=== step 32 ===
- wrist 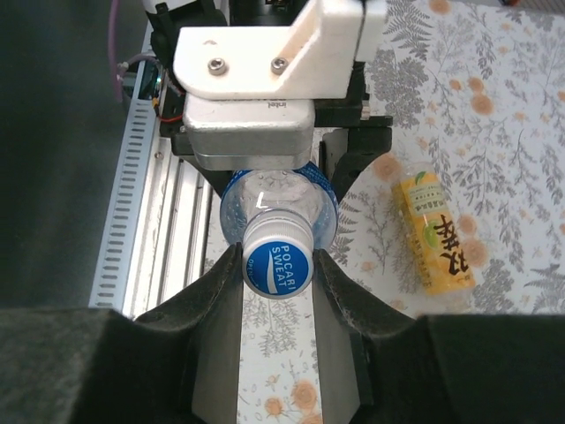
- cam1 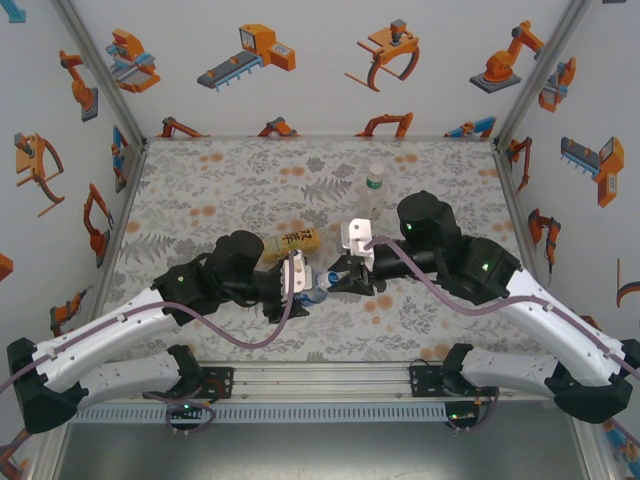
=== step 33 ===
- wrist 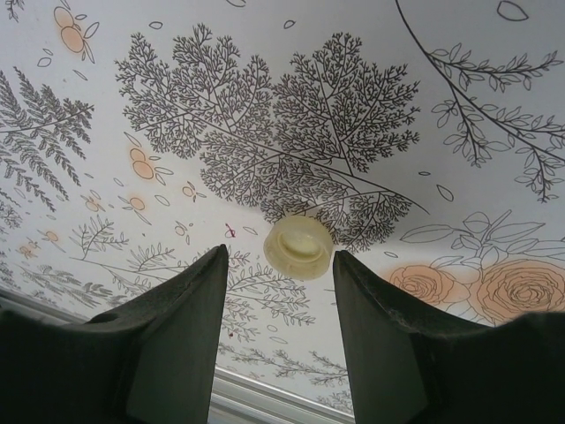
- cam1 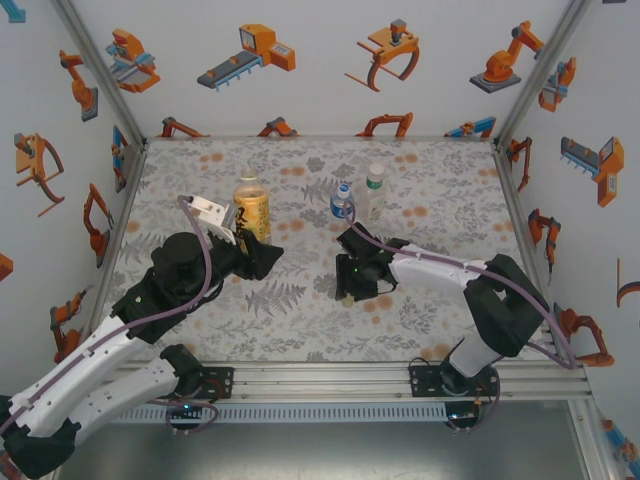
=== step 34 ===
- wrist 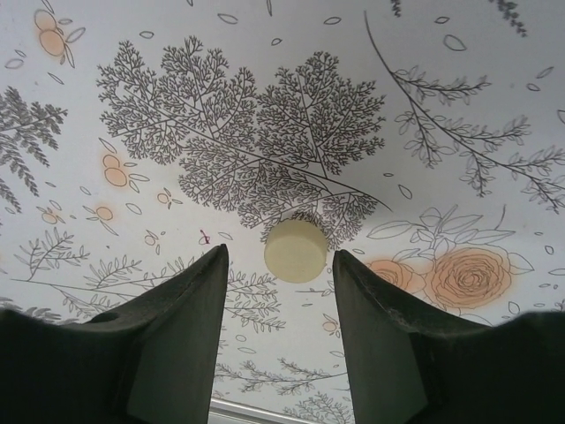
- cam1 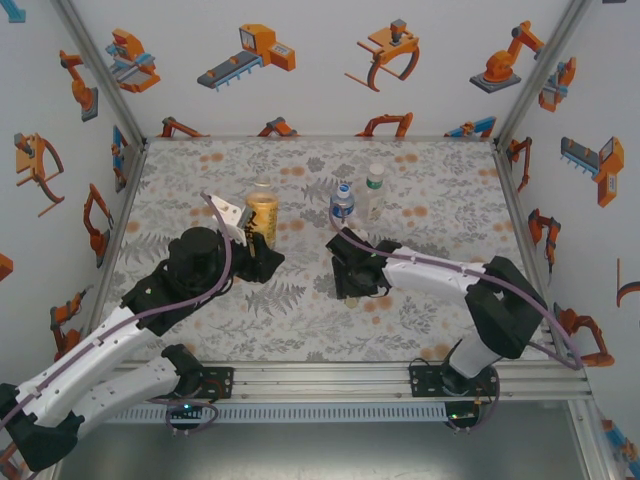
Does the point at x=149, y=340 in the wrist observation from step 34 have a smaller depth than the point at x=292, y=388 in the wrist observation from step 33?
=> Yep.
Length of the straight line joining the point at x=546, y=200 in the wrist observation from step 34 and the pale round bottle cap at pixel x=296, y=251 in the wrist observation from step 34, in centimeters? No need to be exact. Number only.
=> 11
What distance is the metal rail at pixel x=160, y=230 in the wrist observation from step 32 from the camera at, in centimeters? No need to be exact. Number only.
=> 46
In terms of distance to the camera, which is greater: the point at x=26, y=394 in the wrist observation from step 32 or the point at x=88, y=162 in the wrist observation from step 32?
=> point at x=88, y=162 in the wrist observation from step 32
